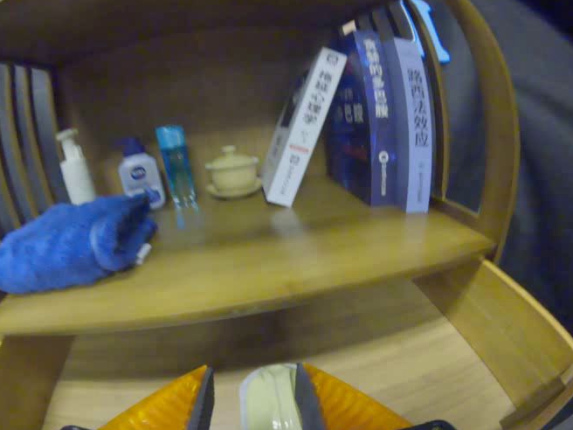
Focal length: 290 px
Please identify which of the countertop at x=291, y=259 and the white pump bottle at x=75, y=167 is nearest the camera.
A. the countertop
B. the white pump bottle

A. the countertop

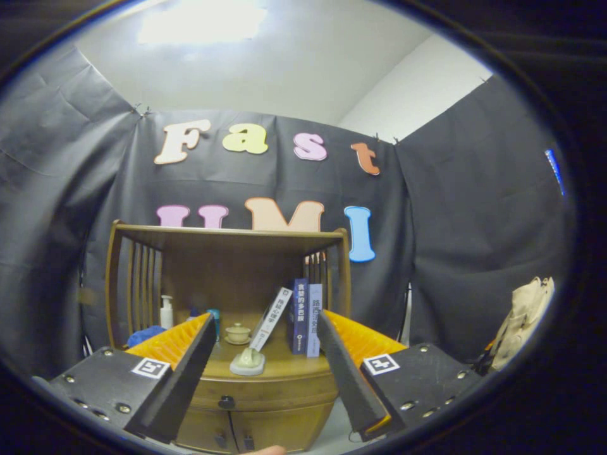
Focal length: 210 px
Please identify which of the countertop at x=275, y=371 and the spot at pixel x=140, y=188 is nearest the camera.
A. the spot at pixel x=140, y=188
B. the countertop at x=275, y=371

B. the countertop at x=275, y=371

